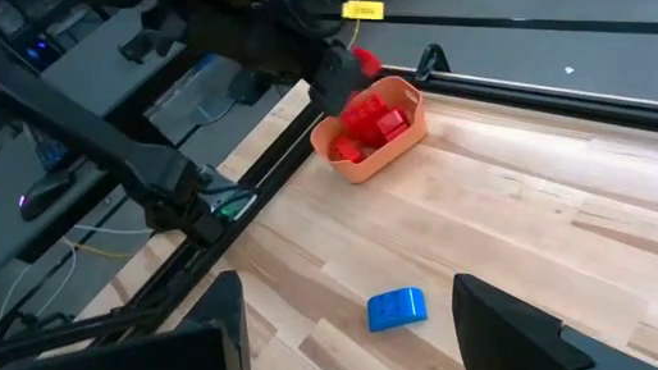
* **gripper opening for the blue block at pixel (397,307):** 3.6 centimetres
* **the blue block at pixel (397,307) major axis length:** 6.2 centimetres
